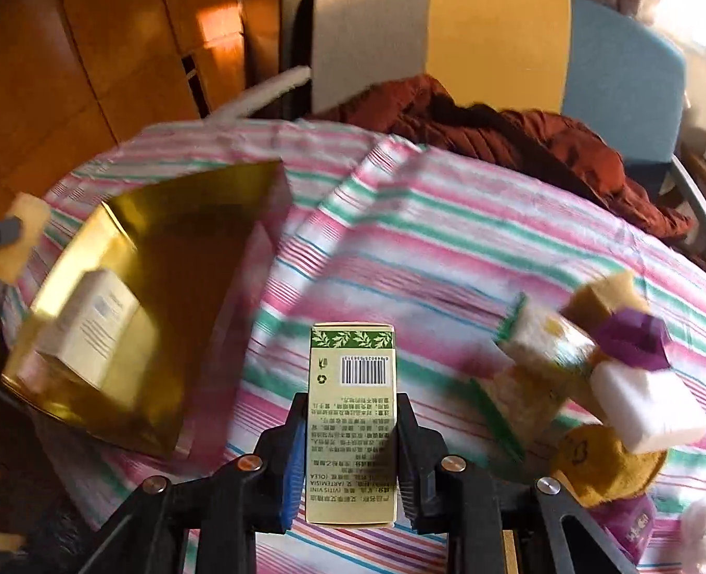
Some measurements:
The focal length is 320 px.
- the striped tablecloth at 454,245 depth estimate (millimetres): 274
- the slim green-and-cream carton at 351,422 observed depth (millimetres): 96
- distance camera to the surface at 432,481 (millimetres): 67
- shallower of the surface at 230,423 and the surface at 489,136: surface at 230,423
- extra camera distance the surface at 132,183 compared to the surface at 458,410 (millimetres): 269
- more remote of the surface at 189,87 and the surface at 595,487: surface at 189,87
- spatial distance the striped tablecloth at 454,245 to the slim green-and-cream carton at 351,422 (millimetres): 215
